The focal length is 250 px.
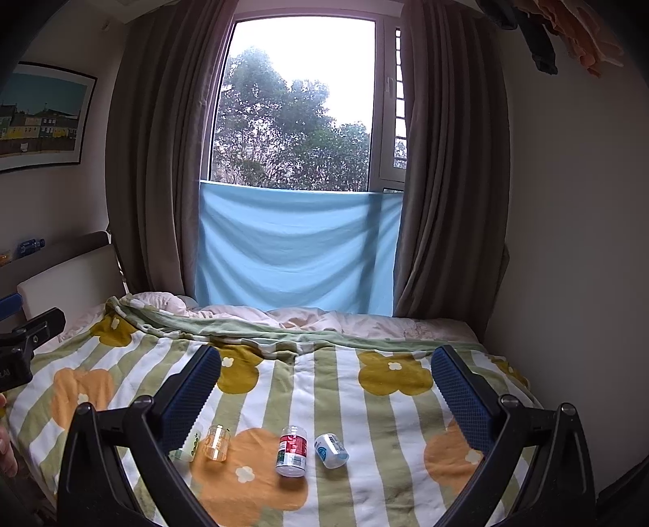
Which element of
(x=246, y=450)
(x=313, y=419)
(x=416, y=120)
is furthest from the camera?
(x=416, y=120)

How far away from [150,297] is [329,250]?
2.897 ft

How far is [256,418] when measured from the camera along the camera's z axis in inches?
22.32

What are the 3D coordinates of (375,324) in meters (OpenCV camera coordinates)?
(0.219, 0.204, 1.046)

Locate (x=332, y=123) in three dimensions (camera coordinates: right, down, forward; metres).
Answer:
(0.041, -0.781, 1.095)

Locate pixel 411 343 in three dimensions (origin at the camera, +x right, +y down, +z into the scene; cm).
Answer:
(34.3, 26.3, 91.2)

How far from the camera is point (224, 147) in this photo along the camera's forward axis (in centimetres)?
111.4

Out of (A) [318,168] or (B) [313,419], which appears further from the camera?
(A) [318,168]

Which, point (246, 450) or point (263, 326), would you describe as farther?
point (263, 326)

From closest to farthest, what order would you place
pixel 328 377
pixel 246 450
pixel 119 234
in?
pixel 246 450
pixel 328 377
pixel 119 234

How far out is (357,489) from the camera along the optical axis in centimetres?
38.5

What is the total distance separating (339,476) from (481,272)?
109.8 centimetres

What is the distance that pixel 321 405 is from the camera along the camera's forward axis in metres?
0.619

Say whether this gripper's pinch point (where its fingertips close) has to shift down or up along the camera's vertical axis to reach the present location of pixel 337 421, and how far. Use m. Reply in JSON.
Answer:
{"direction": "down", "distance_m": 0.343}

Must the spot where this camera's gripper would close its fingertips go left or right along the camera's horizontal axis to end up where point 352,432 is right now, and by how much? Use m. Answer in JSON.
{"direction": "right", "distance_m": 0.071}

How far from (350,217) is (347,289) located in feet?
1.221

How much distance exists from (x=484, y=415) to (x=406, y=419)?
617mm

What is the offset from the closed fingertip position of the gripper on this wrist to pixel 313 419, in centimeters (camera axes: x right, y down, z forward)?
(-3.0, 34.0, 45.1)

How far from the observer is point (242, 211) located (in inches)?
45.15

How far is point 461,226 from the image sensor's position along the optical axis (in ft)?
3.328

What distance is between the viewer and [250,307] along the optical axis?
3.400 feet

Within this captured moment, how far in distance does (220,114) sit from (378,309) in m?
1.392

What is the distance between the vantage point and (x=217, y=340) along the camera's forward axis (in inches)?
32.54

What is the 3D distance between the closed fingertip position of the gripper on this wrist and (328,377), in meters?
0.638

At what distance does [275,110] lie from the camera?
106.3 centimetres

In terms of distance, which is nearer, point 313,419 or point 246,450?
point 246,450

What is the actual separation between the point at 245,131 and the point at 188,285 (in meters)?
0.866
